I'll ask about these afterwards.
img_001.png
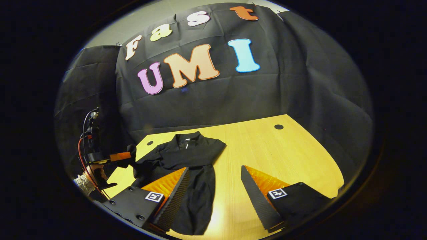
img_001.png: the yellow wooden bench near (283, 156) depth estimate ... 35.1 cm
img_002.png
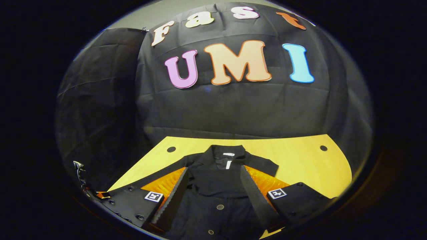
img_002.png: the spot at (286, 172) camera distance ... 32.4 cm
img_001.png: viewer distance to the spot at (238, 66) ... 60.4 cm
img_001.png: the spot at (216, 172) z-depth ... 37.4 cm
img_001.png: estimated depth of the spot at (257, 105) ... 70.5 cm
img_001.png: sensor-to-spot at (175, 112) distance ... 87.1 cm
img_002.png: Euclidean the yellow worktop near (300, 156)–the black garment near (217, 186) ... 38.8 cm
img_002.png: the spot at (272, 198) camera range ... 6.0 cm
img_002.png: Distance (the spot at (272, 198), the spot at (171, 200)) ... 8.4 cm
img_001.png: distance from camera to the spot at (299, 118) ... 66.3 cm
